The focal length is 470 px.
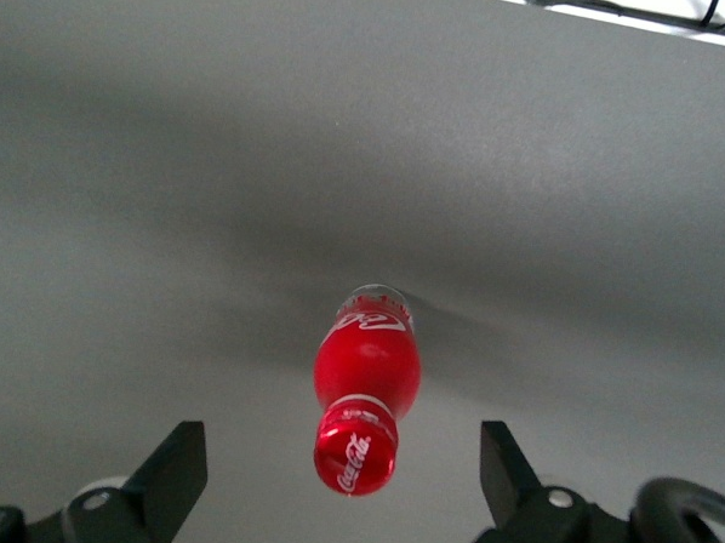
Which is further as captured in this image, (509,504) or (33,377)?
(33,377)

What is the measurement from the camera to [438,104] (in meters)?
0.307

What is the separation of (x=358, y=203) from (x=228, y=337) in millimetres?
134

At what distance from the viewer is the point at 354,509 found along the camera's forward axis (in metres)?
0.350

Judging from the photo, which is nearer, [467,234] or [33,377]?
[467,234]

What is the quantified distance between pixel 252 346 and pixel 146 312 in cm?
8.1

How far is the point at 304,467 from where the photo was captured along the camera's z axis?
0.348 metres

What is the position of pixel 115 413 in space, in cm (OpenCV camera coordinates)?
(-18.5, 10.7, 35.0)

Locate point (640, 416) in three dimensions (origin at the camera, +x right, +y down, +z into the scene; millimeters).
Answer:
(199, 104, 329)

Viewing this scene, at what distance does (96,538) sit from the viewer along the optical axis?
82mm

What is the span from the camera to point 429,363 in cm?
33.2

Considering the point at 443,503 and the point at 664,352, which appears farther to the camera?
the point at 443,503

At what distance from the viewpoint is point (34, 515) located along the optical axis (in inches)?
14.40

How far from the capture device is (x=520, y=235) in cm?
31.6

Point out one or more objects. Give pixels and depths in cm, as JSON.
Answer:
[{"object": "bottle", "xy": [366, 378], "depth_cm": 19.3}]

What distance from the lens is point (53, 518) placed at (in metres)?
0.102

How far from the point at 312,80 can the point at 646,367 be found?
0.999 ft

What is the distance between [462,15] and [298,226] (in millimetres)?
175
